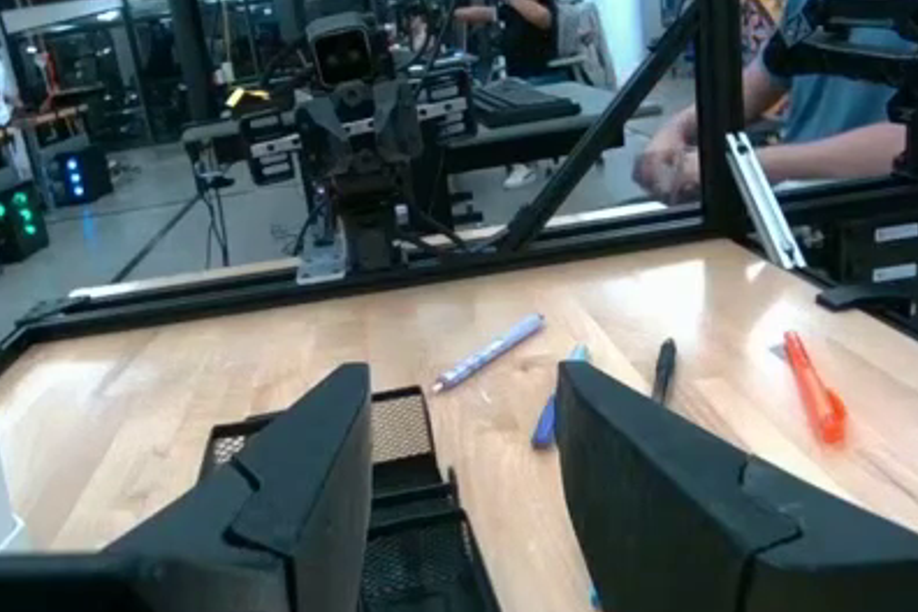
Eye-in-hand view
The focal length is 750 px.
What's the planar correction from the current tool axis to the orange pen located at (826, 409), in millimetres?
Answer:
240mm to the right, 172mm down
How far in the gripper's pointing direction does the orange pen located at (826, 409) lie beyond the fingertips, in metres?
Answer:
around 0.275m
